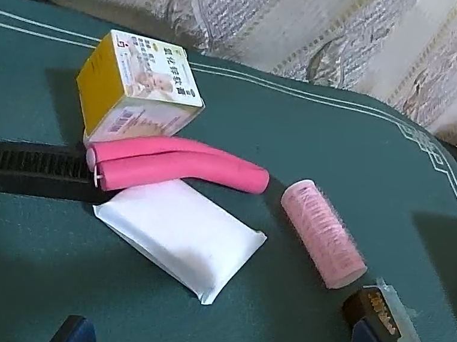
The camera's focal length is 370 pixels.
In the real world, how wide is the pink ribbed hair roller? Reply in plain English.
About 2.7 cm.
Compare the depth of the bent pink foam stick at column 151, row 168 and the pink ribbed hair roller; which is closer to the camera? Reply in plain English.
The bent pink foam stick is closer to the camera.
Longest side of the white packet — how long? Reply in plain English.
Best guess, 6.9 cm.
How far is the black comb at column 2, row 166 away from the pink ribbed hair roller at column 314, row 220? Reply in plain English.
They're about 18.5 cm apart.
